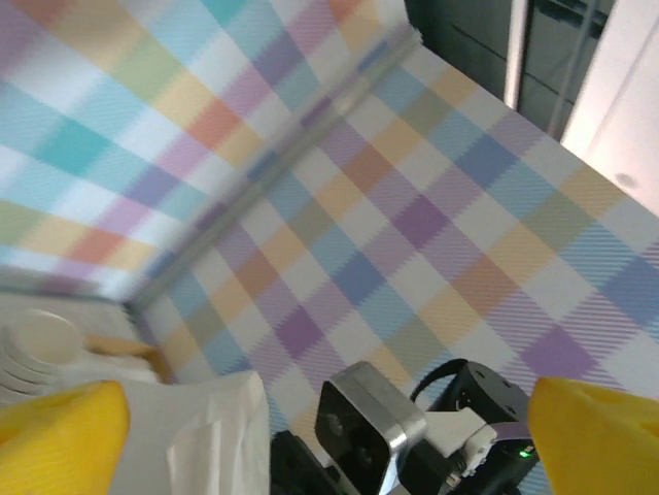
From the camera's point of view, which is nearer: the spot at column 588, row 344 or the spot at column 265, row 113?

the spot at column 588, row 344

distance camera the spot at column 169, row 83
Roughly is fine. Say it as you would aloud.

six hundred sixty-five millimetres

Going by depth from the camera, is the spot at column 395, row 197 the nearer one relative to the spot at column 578, row 345? Write 1 for yes and 0 for no.

0

camera to the spot at column 354, row 96 distance pls
Roughly is fine. Say it as you would aloud.

nine hundred thirty millimetres

Find the distance between the spot at column 118, row 195 and the camera. Roughly is fine. Say it as you would aloud.

seven hundred sixty-seven millimetres

